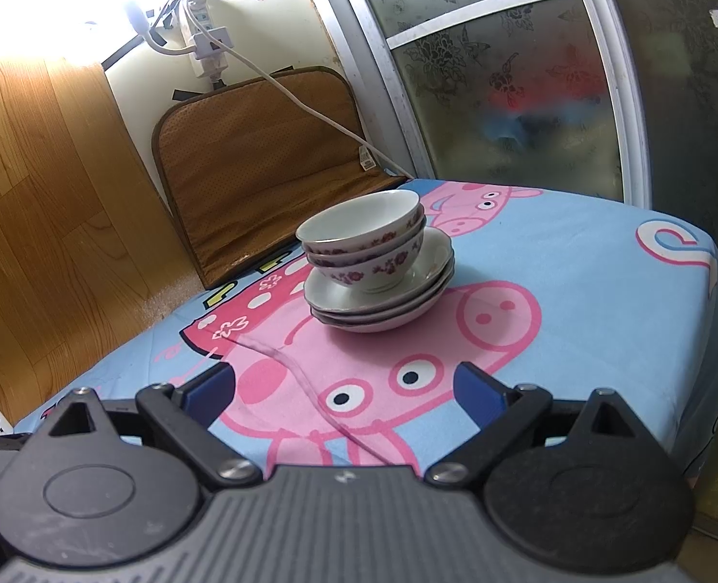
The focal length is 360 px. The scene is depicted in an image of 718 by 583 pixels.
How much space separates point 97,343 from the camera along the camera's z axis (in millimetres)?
458

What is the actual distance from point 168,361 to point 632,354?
1.314ft

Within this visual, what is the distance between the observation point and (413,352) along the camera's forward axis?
0.229 metres

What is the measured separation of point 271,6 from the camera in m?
0.494

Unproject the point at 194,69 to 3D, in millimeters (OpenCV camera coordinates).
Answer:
(-255, -350, 446)

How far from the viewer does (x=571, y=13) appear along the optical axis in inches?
11.01

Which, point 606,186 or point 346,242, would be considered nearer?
point 346,242

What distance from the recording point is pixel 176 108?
454 millimetres

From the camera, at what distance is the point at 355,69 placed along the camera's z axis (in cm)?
58.6

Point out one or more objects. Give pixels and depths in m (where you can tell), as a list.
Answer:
- white cable [304,106]
- wall power strip [205,44]: 0.403 m
- brown cushion [261,164]: 0.547 m
- frosted glass door [512,92]
- blue cartoon-pig cloth [570,290]: 0.220 m

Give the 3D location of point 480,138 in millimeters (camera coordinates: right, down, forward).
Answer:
(208, -256, 548)

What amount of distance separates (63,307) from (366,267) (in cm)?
51.8

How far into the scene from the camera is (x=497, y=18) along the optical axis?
366 mm

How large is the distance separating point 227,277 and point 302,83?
0.362 m

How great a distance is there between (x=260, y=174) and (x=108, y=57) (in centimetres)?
34.0

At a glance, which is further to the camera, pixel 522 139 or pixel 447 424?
pixel 522 139

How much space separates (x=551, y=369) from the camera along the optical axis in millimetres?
176
